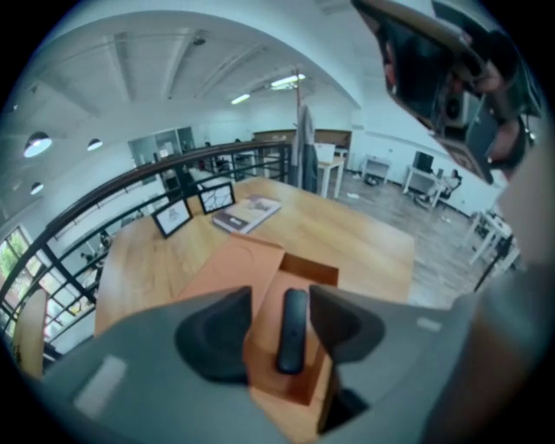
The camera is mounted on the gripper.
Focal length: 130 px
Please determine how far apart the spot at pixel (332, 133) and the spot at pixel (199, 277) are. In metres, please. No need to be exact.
5.28

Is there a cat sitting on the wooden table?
No, there isn't a cat.

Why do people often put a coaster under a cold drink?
A coaster keeps moisture from the glass from leaving marks on the table.

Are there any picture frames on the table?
Yes, dark-edged frames are standing on the table.

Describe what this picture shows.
A gripper reaches toward a dark, narrow object in an orange box on a wooden table, with a railing and a bright office space behind it.

